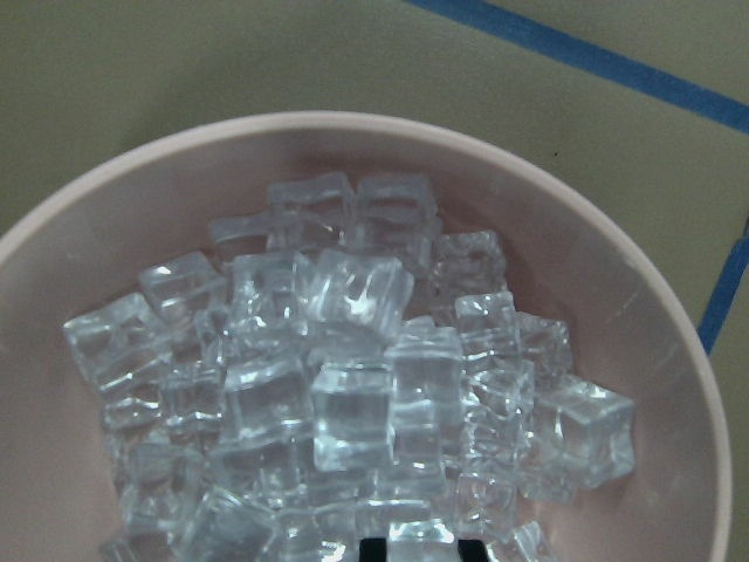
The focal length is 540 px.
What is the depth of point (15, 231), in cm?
11.5
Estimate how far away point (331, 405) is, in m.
0.152
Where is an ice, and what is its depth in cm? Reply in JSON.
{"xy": [357, 292], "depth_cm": 15.3}
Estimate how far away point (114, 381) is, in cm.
17.0
